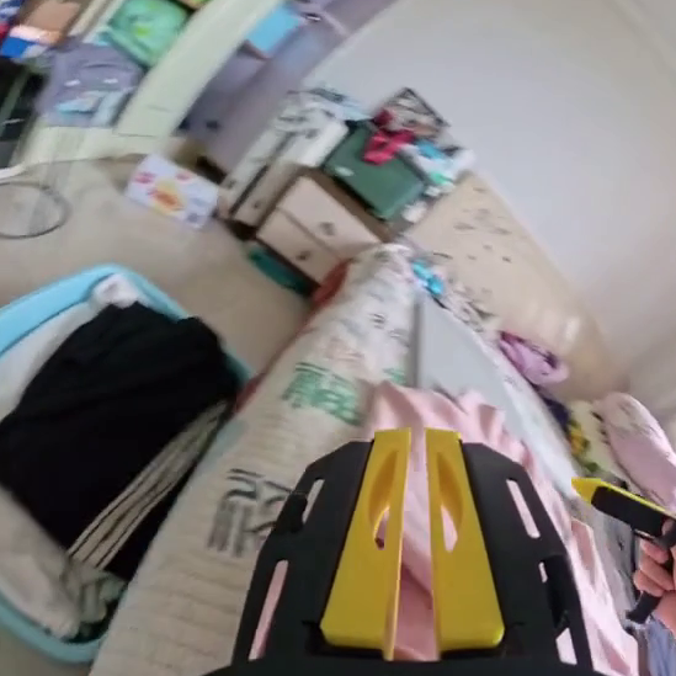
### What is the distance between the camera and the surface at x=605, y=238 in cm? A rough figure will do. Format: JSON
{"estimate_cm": 196}

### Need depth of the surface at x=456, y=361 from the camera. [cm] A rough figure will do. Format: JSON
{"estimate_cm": 97}

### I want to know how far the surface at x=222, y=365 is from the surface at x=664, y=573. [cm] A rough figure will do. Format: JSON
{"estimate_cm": 72}

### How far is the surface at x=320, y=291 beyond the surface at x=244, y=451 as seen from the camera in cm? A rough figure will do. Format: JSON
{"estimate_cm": 141}

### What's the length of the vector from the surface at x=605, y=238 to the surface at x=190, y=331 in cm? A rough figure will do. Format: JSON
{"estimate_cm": 261}

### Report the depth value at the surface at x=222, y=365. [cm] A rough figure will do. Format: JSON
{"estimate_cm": 66}

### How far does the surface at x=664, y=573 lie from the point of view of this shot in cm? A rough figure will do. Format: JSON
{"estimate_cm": 15}

